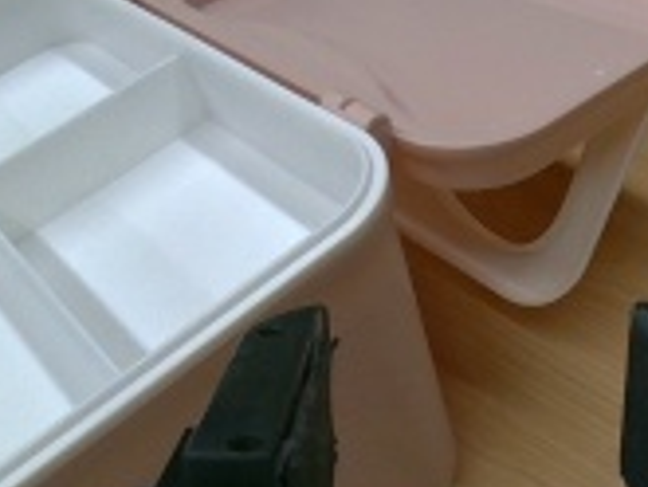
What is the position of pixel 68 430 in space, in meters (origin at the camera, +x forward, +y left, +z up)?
(0.166, 0.048, -0.036)

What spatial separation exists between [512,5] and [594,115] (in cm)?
10.1

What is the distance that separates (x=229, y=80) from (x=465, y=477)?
147 millimetres

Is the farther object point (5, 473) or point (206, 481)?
point (5, 473)

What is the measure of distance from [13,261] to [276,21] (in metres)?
0.160

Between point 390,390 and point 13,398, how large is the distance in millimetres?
94

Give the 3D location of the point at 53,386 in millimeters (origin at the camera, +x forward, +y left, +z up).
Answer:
(213, 65, -35)

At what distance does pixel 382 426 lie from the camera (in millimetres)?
231

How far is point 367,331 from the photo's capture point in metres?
0.209

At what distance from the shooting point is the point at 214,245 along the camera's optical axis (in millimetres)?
232

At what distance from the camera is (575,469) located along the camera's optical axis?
0.270 meters

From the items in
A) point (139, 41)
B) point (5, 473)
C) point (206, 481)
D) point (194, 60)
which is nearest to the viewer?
point (206, 481)

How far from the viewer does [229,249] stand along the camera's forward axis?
0.754 feet

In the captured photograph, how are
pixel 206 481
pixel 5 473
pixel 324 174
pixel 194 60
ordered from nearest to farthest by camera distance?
1. pixel 206 481
2. pixel 5 473
3. pixel 324 174
4. pixel 194 60

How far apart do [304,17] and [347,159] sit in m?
0.143

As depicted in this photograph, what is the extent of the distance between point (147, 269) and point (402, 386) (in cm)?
7.5

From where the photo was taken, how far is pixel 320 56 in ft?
0.992

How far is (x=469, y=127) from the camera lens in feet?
0.834

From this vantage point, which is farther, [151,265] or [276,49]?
[276,49]

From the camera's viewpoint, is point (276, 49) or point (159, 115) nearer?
point (159, 115)

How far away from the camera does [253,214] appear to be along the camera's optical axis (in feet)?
0.777

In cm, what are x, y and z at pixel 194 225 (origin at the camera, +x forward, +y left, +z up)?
(24.0, 3.5, 0.4)

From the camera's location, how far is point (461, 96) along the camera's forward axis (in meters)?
0.273
